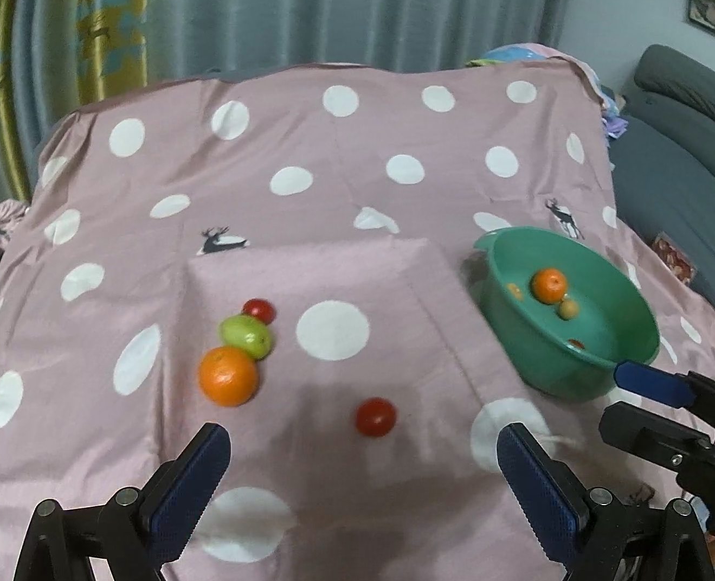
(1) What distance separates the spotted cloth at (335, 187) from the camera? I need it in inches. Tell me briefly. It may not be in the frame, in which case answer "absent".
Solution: Depth: 20.3 inches.
